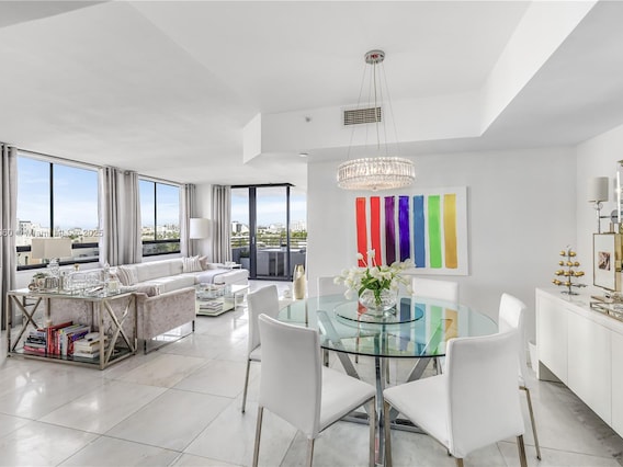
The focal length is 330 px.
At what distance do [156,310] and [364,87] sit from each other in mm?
3152

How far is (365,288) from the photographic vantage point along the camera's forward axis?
2382 mm

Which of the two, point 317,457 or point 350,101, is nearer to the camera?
point 317,457

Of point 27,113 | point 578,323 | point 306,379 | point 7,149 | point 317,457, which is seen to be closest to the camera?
point 306,379

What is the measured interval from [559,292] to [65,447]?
12.4ft

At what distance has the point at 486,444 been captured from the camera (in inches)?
57.6

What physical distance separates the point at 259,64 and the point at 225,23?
1.75ft

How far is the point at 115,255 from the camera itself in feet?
20.6

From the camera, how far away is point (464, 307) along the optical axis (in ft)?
8.62

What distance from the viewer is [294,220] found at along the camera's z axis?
27.3 feet

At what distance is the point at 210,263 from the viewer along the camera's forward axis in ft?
26.6

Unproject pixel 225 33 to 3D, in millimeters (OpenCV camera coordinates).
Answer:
(-551, -1282, 2127)

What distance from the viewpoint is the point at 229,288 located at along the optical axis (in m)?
5.71

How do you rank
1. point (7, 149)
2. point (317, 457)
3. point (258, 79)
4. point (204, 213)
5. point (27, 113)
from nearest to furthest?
1. point (317, 457)
2. point (258, 79)
3. point (27, 113)
4. point (7, 149)
5. point (204, 213)

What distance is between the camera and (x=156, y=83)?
2828 mm

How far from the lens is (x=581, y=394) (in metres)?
2.24

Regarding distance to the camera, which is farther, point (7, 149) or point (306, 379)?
point (7, 149)

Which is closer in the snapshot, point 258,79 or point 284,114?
point 258,79

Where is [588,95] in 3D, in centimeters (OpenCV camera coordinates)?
(177, -88, 210)

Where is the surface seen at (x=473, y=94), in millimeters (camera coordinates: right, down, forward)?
(1476, -1265, 3011)

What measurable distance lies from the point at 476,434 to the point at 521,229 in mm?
2706

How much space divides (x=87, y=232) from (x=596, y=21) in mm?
7045

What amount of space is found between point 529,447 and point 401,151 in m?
2.71
